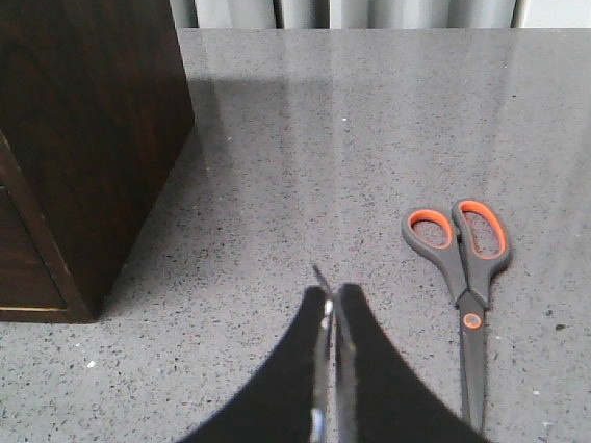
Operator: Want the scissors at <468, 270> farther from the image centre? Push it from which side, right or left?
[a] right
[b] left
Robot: b
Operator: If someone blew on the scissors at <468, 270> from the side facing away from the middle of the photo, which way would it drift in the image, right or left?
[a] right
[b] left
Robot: b
